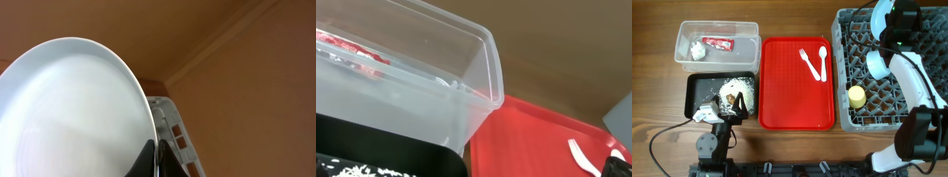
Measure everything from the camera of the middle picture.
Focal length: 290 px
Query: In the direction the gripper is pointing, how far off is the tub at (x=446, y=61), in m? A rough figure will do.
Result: Approx. 0.33 m.
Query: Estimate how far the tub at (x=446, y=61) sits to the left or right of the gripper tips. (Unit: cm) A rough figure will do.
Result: It's 3 cm to the left.
